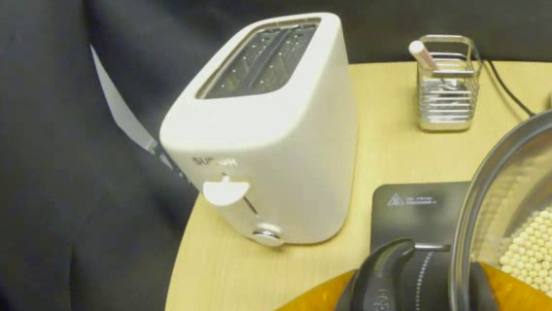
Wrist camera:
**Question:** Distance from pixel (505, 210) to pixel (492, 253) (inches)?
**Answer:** Around 1.4 in.

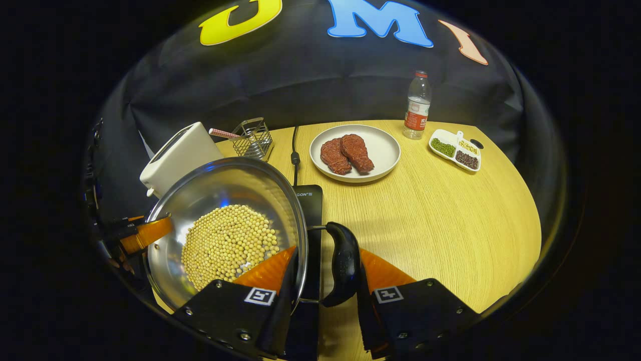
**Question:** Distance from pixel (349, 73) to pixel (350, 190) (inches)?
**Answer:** Around 15.3 in.

